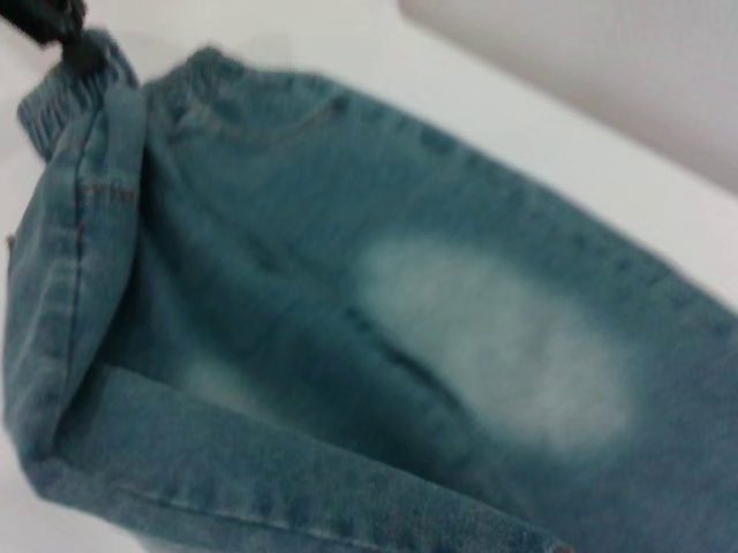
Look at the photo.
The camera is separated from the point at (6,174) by 48.9cm.
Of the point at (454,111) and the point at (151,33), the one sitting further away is the point at (151,33).
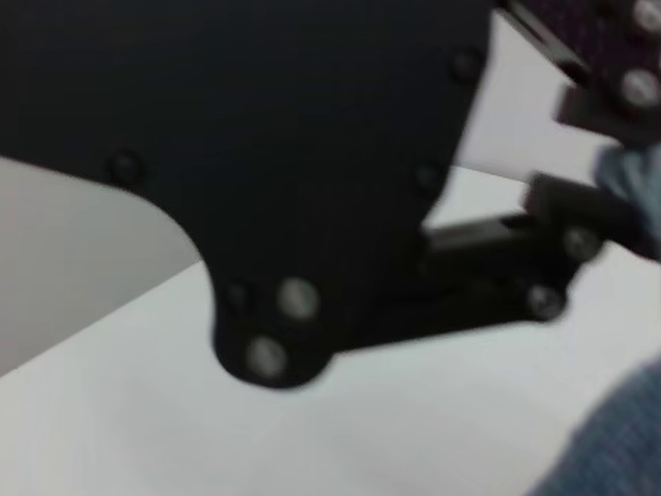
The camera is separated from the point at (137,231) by 87.1cm.
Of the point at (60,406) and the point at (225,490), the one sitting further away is the point at (60,406).
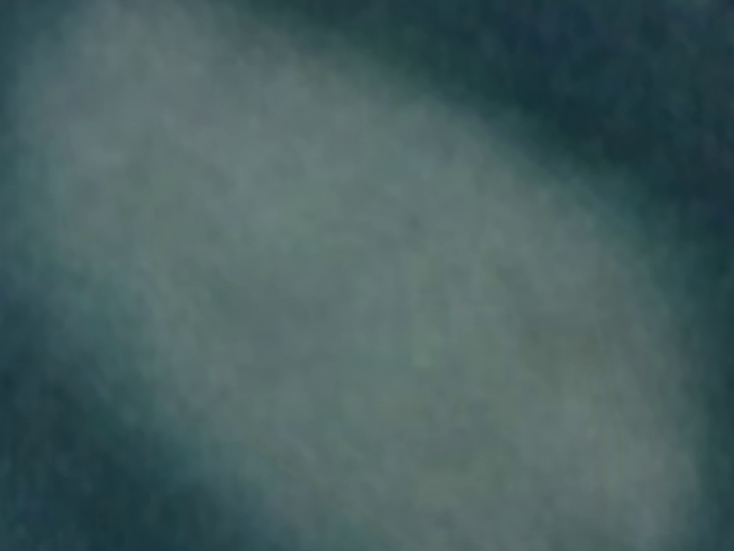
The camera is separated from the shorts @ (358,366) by 32.6cm.
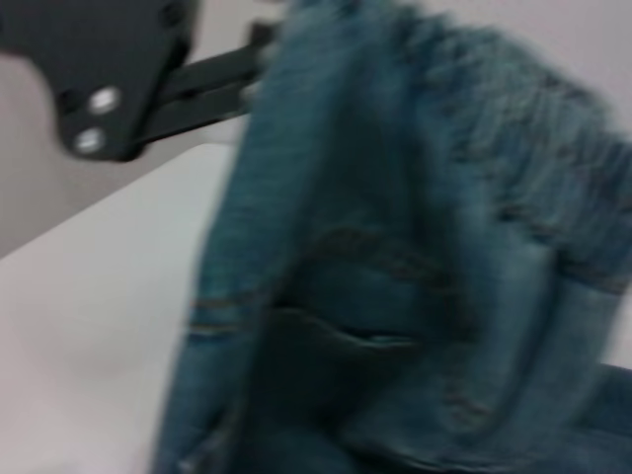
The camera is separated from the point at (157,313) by 50.8cm.
